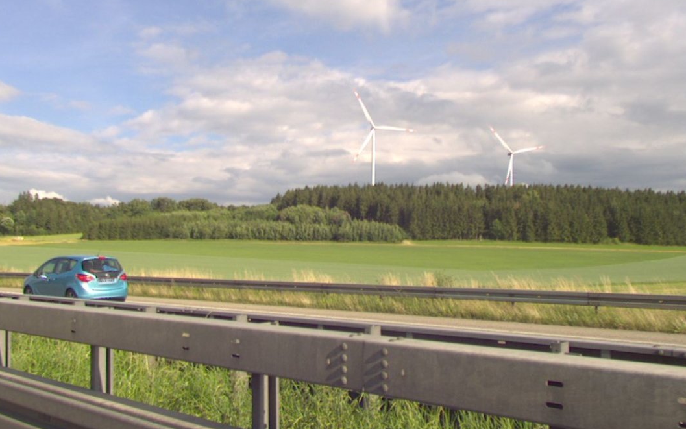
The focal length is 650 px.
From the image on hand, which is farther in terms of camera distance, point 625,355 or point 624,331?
point 624,331

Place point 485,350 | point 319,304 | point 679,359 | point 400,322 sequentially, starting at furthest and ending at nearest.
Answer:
point 319,304
point 400,322
point 485,350
point 679,359

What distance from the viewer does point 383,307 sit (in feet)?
60.1

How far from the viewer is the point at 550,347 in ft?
36.8

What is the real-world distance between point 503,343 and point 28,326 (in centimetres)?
1091

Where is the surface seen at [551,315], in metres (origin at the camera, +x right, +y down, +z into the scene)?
(4.95, 2.36, 15.77)

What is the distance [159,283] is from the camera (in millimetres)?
16583

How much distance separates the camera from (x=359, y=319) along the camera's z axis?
16.2m

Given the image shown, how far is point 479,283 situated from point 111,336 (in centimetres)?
1040

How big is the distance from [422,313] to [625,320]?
16.6ft

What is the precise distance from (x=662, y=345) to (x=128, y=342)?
964 cm

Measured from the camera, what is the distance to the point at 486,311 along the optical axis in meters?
16.5

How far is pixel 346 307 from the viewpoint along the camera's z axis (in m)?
19.1

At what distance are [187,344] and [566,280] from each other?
9647mm

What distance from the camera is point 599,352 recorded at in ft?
34.8

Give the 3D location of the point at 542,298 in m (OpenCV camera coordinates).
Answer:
(4.79, 1.98, 15.95)

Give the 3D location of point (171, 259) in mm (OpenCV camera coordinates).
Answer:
(-4640, 1191, 17206)

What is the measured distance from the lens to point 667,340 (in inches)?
480

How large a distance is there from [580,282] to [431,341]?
5.84 m

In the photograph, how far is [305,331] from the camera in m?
13.7

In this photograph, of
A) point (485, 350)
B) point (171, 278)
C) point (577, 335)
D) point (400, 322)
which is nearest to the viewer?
point (485, 350)

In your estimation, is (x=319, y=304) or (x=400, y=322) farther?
(x=319, y=304)
